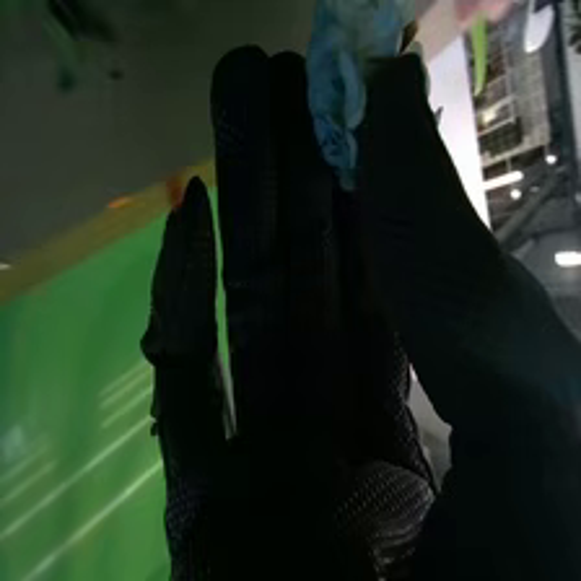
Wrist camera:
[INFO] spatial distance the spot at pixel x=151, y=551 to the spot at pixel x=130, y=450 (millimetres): 227
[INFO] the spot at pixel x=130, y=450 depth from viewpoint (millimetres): 1056
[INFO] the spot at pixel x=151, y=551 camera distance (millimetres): 1074
